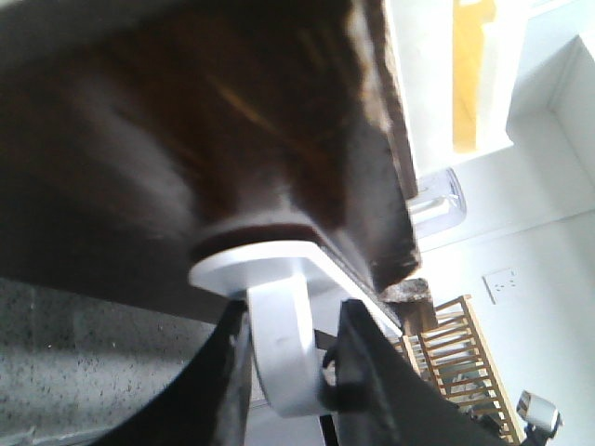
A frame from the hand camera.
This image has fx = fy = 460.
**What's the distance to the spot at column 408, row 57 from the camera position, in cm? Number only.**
23.9

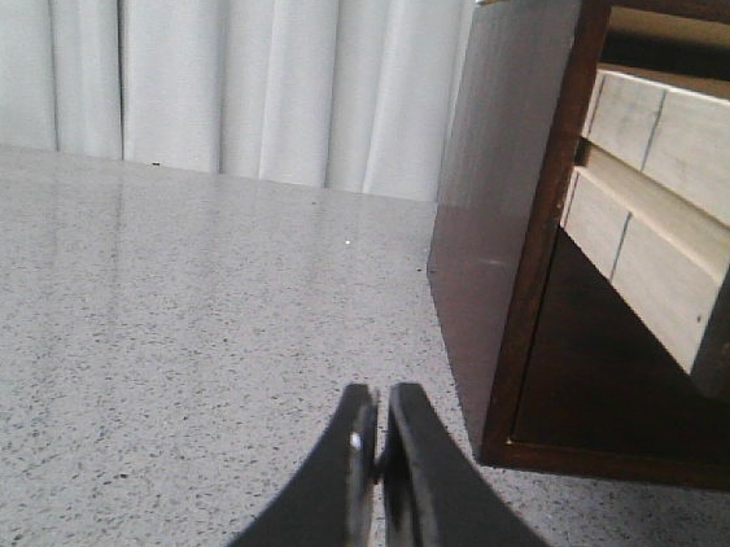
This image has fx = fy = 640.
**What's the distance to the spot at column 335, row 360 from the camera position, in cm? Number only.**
36.5

